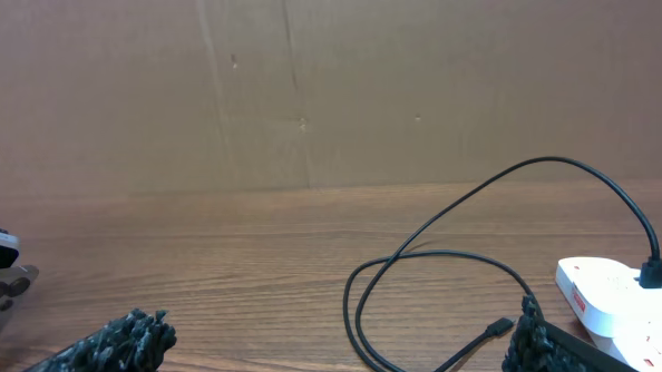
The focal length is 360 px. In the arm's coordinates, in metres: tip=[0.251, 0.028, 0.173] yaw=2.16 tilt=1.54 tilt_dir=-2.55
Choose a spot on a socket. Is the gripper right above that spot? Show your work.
Socket: pixel (621, 292)
Where the gripper would land: below the picture
Gap right in the picture ≈ 0.201 m
Gap up in the picture ≈ 0.145 m
Picture right, in the arm's axes = (cos(yaw), sin(yaw)) = (cos(2.16), sin(2.16)) = (-0.556, 0.831)
Picture up, in the arm's axes = (-sin(yaw), cos(yaw)) = (-0.831, -0.556)
Move = gap right × picture right + gap up × picture up = 0.201 × (-0.556, 0.831) + 0.145 × (-0.831, -0.556) = (-0.232, 0.086) m
Target = tip + move = (0.251, 0.028) + (-0.232, 0.086) = (0.019, 0.114) m
Length of the move = √((-0.232)² + 0.086²) = 0.247 m
Lined up (within 0.02 m)? 0.247 ≥ 0.02, so no
